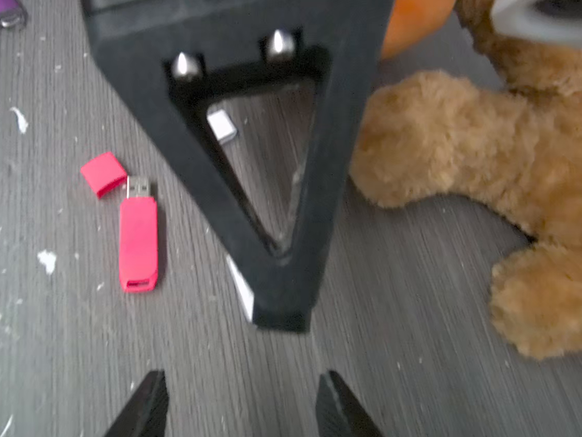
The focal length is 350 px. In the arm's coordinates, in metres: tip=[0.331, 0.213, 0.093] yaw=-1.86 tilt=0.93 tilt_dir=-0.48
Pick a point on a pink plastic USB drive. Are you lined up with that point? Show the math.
Pink plastic USB drive: at (137, 210)
Going straight down, the gripper lands at: (208, 378)
Error right in the image ≈ -0.042 m
Error up in the image ≈ 0.071 m
Image right, in the arm's axes = (cos(yaw), sin(yaw)) = (cos(-1.86), sin(-1.86)) = (-0.285, -0.958)
Image up, in the arm's axes = (-sin(yaw), cos(yaw)) = (0.958, -0.285)
Move = error right × image right + error up × image up = -0.042 × (-0.285, -0.958) + 0.071 × (0.958, -0.285) = (0.080, 0.020) m
Goal = tip + move = (0.331, 0.213) + (0.080, 0.020) = (0.411, 0.233) m
Distance to move = √(0.080² + 0.020²) = 0.082 m
Lined up (within 0.02 m)? 0.082 ≥ 0.02, so no
